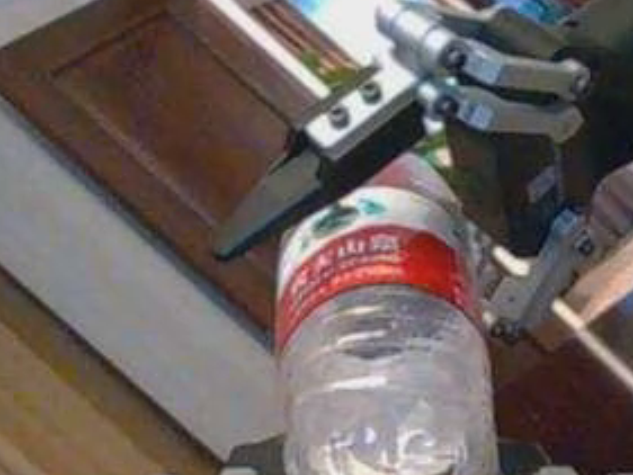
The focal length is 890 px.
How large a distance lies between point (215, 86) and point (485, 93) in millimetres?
2466

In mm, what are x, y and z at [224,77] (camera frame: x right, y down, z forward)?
(-273, -477, 2669)

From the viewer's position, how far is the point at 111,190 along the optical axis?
2.26 metres

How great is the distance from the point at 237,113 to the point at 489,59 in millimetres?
2437

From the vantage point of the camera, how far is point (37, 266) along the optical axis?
8.288ft

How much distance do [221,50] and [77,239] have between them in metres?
0.75

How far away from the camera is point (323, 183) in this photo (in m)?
0.21

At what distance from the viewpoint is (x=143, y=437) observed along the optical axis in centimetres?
294.5

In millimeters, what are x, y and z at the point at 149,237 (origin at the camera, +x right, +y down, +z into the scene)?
(-429, 0, 2308)

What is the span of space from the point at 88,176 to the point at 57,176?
0.11 m

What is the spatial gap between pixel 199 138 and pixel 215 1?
0.56m

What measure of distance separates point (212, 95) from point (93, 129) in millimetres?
412

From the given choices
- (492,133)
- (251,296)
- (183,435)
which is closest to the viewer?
(492,133)

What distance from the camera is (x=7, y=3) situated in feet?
8.82

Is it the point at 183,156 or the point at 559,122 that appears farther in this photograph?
the point at 183,156

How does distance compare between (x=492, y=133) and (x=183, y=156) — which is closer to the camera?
(x=492, y=133)

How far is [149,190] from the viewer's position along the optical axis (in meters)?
2.31

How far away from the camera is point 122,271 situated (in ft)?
7.87

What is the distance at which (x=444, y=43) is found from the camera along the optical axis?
204 mm

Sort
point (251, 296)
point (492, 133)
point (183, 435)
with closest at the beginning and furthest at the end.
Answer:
1. point (492, 133)
2. point (251, 296)
3. point (183, 435)

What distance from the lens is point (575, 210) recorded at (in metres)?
0.28

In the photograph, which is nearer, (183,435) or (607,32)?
(607,32)

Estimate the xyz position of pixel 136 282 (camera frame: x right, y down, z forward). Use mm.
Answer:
(-482, 121, 2396)
